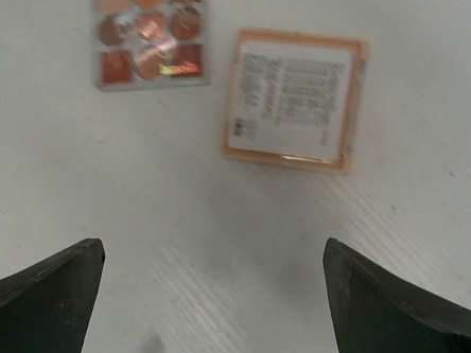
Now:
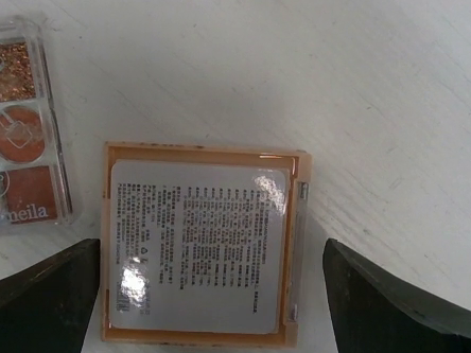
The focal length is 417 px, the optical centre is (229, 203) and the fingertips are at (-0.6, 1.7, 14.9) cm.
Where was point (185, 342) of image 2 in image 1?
[275, 163]
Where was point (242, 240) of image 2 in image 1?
[319, 95]
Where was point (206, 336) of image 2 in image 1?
[289, 159]
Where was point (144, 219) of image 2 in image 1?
[258, 77]
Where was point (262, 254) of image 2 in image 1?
[332, 105]
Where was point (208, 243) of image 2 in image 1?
[297, 95]
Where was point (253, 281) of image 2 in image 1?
[323, 123]
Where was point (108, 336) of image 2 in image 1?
[226, 153]
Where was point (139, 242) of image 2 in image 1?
[253, 91]
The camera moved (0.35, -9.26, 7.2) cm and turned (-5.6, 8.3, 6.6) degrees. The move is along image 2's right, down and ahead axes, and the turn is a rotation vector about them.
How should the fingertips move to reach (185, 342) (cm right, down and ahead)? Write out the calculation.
Same point in image 1: (275, 163)
Lens distortion: small
Corrected for the turn = (275, 163) rotated by (5.6, -8.3, -6.6) degrees = (207, 120)
Disparity in y = 120 − 342 = -222 px
Pixels from centre = 120 − 203 = -83 px
Depth = (focal length × move down − pixels from centre × move ahead) ÷ disparity = (417 × (-9.26) − (-83) × 7.2) ÷ (-222) = (-3861.42 − (-597.6)) ÷ (-222) = -3263.82 ÷ (-222) = 14.7 cm
Right of the camera = (x − centre x) × depth ÷ focal length = (185 − 229) × 14.7 ÷ 417 = -1.6 cm
Down from the camera = (y − centre y) × depth ÷ focal length = (342 − 203) × 14.7 ÷ 417 = 4.9 cm
Offset = (right, down, depth) − fingertips = (-1.6, 4.9, 14.7) − (-0.6, 1.7, 14.9) = (-1.0, 3.2, -0.2) cm
If I closed now, would that point be between the fingertips? no
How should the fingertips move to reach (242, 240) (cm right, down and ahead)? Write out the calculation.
Same point in image 1: (319, 95)
Lens distortion: small
Corrected for the turn = (319, 95) rotated by (5.6, -8.3, -6.6) degrees = (244, 46)
Disparity in y = 46 − 240 = -194 px
Pixels from centre = 46 − 203 = -157 px
Depth = (focal length × move down − pixels from centre × move ahead) ÷ disparity = (417 × (-9.26) − (-157) × 7.2) ÷ (-194) = (-3861.42 − (-1130.4)) ÷ (-194) = -2731.02 ÷ (-194) = 14.1 cm
Right of the camera = (x − centre x) × depth ÷ focal length = (242 − 229) × 14.1 ÷ 417 = 0.4 cm
Down from the camera = (y − centre y) × depth ÷ focal length = (240 − 203) × 14.1 ÷ 417 = 1.3 cm
Offset = (right, down, depth) − fingertips = (0.4, 1.3, 14.1) − (-0.6, 1.7, 14.9) = (1.0, -0.4, -0.8) cm
If I closed now, would that point be between the fingertips? yes
